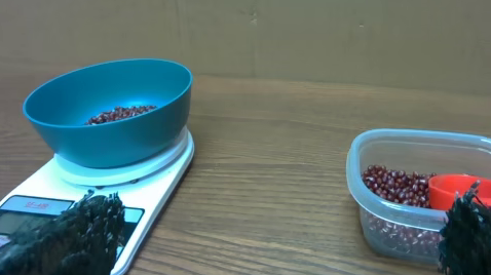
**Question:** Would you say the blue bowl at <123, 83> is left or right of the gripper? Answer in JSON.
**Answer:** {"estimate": "left"}

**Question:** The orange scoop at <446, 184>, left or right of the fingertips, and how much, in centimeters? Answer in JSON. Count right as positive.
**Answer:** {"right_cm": 14.9}

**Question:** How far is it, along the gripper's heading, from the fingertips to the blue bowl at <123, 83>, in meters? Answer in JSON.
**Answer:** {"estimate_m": 0.330}

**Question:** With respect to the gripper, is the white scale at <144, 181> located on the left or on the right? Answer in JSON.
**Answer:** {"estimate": "left"}

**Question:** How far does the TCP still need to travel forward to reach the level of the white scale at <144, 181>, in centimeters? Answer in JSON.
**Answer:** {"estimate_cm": 20.1}

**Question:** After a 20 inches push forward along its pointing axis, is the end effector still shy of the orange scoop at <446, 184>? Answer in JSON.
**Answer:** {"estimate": false}

